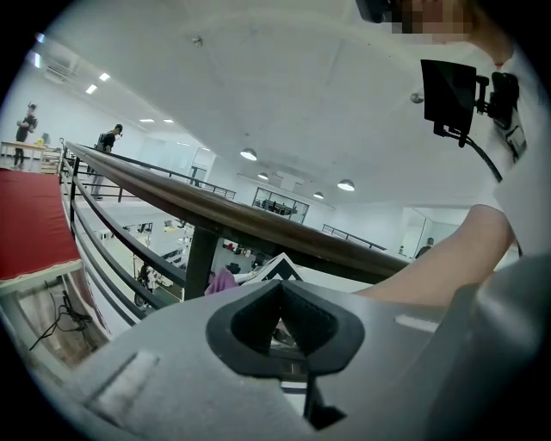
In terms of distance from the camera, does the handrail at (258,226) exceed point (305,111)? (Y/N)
N
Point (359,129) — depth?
Roughly 255.2 cm.
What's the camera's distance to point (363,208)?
Approximately 438.2 cm.
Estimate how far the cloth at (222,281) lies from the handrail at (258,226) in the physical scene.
Somewhere around 14.5 cm.
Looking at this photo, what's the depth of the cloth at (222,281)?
Maybe 24.7 cm.
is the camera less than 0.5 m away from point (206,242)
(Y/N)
Y
